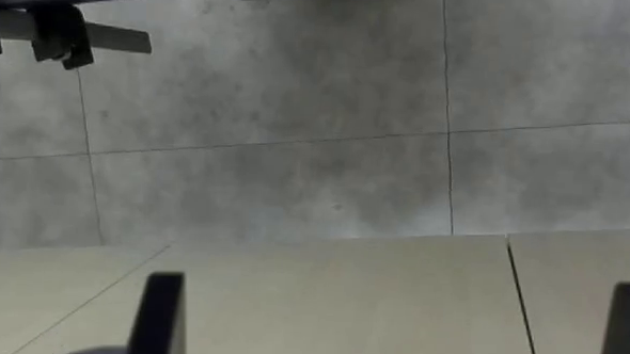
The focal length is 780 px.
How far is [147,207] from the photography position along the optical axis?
1334mm

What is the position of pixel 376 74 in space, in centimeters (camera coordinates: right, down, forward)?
(9.3, -15.8, 123.5)

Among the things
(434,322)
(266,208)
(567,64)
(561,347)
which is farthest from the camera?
(266,208)

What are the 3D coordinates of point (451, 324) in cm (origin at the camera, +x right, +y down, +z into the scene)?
(12.8, 14.1, 74.7)

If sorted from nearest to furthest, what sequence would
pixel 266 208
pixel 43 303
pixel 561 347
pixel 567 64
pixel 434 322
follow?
pixel 561 347 → pixel 434 322 → pixel 43 303 → pixel 567 64 → pixel 266 208

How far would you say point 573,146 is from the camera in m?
1.204

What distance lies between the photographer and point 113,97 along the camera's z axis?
131.5 cm

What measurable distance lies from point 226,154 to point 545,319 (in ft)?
2.236

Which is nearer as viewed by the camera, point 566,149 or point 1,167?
point 566,149

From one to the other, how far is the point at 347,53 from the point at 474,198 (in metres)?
0.299

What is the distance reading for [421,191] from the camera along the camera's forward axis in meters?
1.250

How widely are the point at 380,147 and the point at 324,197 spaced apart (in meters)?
0.122

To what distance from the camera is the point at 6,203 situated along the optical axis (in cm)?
138.3

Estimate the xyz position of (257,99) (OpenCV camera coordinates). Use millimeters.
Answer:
(-94, -125, 1272)

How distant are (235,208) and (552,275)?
0.582 metres

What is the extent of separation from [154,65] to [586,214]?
0.721 meters

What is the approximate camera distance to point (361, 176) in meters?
1.261

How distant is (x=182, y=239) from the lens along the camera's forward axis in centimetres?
133.0

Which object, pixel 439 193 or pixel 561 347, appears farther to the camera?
pixel 439 193

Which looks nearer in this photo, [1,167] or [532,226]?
[532,226]

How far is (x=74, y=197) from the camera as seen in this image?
135.6cm

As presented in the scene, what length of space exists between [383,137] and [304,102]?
5.37 inches

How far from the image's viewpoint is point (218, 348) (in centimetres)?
71.9
